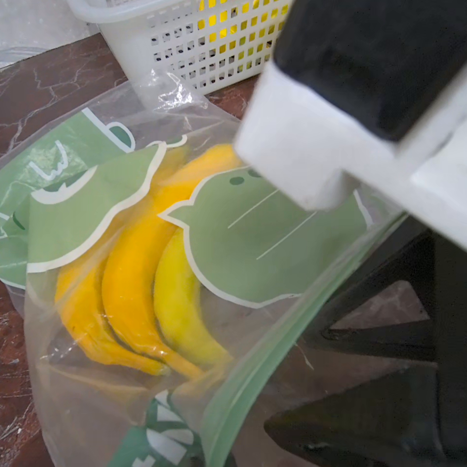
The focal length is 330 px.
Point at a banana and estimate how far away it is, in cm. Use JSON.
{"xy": [182, 326], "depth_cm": 19.1}
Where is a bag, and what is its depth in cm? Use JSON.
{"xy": [186, 271], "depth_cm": 19.4}
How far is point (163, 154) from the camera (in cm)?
20.4
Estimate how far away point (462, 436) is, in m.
0.066
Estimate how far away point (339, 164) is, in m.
0.063
